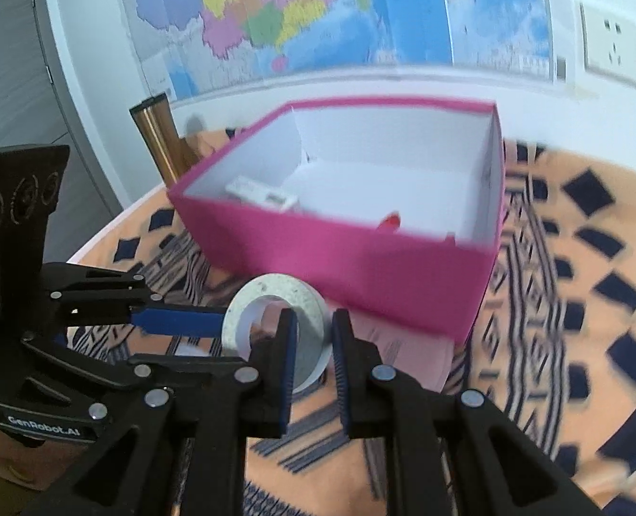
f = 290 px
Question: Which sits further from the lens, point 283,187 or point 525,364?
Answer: Point 283,187.

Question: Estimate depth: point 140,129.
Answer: 445 millimeters.

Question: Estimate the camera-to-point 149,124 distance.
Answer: 440 millimeters.

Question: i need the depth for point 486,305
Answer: 214 millimeters.

